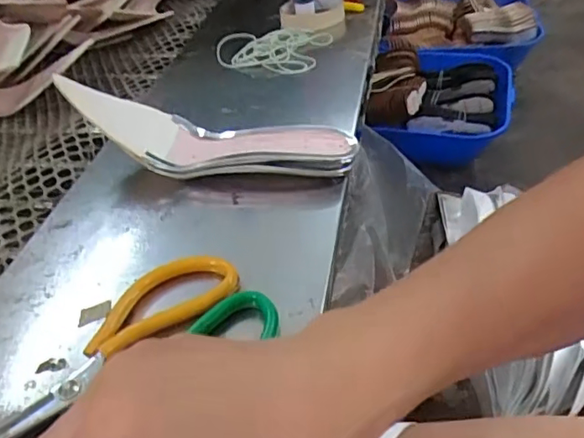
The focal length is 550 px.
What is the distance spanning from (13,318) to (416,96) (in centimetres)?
139.7

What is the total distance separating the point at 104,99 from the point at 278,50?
0.764 feet

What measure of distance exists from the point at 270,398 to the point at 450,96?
64.45 inches

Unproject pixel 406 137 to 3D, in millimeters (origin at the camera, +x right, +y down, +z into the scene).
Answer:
(313, -224, 1514)

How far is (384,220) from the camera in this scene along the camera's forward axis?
1.238 metres

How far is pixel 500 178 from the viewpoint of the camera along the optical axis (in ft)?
5.855

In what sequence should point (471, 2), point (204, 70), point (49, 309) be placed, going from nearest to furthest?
point (49, 309) < point (204, 70) < point (471, 2)

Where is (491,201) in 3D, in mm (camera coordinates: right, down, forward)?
(283, -24, 788)

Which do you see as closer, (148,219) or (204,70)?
(148,219)

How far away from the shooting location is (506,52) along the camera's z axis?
5.984ft

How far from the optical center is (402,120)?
4.982 ft

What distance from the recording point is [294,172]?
1.452 feet

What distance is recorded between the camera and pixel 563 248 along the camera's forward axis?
241mm

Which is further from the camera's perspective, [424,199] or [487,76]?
[487,76]

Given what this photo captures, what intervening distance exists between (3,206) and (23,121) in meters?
0.185

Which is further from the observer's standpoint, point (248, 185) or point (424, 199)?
point (424, 199)

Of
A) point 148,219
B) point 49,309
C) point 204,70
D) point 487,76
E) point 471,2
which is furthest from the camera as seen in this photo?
point 471,2

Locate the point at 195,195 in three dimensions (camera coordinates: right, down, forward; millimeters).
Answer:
(-80, -19, 464)

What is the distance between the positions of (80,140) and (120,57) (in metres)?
0.232

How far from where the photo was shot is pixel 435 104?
1635 mm

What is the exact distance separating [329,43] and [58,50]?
0.356 meters

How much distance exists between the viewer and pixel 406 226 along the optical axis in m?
1.248

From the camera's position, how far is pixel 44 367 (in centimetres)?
33.0
